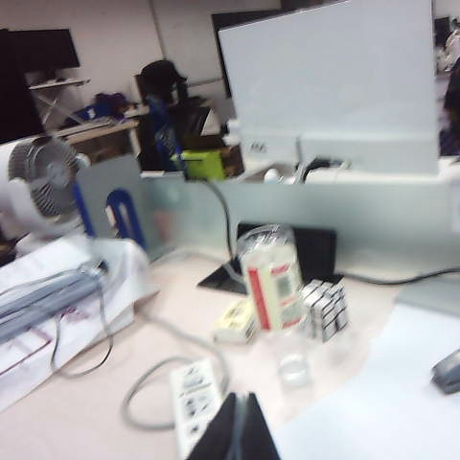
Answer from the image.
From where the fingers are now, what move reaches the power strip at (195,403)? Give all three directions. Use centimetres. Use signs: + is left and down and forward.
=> (+9, +34, +25)
